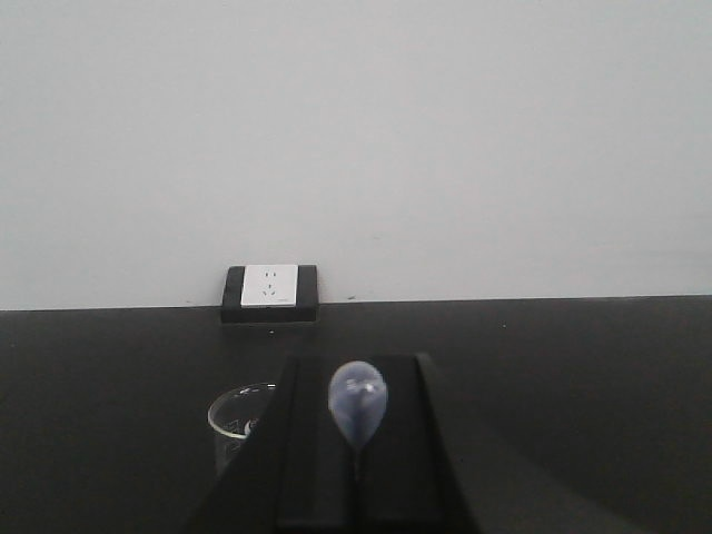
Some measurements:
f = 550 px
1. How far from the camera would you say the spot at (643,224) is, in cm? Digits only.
93.1
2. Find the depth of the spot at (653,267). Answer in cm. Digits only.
94.9
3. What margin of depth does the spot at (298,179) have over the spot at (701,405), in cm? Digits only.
31.3
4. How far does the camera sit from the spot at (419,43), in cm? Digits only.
85.8
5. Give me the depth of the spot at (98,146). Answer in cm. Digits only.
87.6
